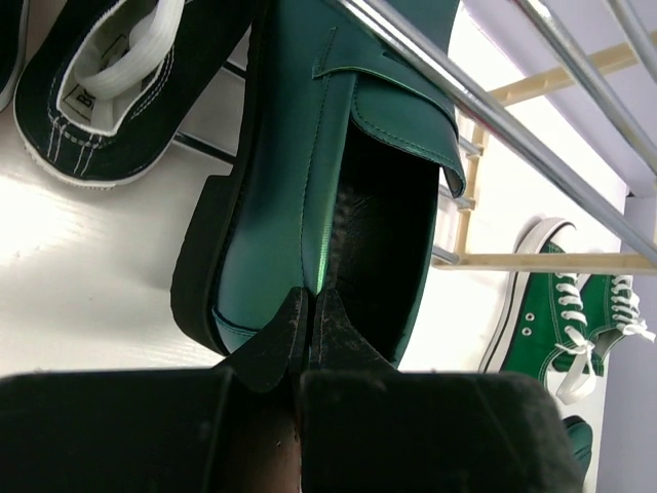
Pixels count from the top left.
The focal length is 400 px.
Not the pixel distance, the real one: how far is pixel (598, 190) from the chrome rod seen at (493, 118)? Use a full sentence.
The 3D distance between pixel (598, 190) and the chrome rod seen at (493, 118) comes to 25.2 inches.
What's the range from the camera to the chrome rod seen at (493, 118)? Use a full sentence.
From where the picture was taken, the chrome rod seen at (493, 118) is about 5.5 inches away.
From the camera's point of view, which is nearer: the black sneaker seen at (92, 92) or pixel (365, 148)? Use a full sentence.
Checking the black sneaker seen at (92, 92) against pixel (365, 148), the one with less depth is the black sneaker seen at (92, 92).
